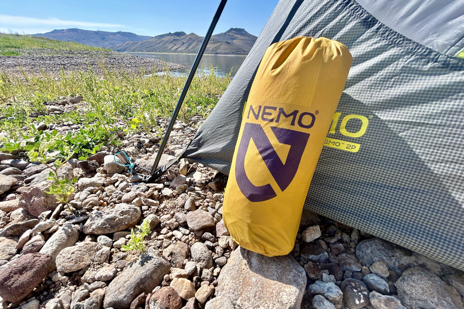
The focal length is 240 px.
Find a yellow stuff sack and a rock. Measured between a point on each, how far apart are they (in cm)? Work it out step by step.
Yellow stuff sack: at (282, 140), depth: about 28.3 cm
Rock: at (383, 254), depth: about 29.1 cm
Gap across the image: about 18.6 cm
Depth gap = 29.1 - 28.3 = 0.8 cm
Distance = sqrt(gap across the image^2 + depth gap^2) = sqrt(18.6^2 + 0.8^2) = 18.6 cm
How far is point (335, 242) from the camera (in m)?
0.300
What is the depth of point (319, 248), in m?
0.296
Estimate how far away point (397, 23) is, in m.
0.295
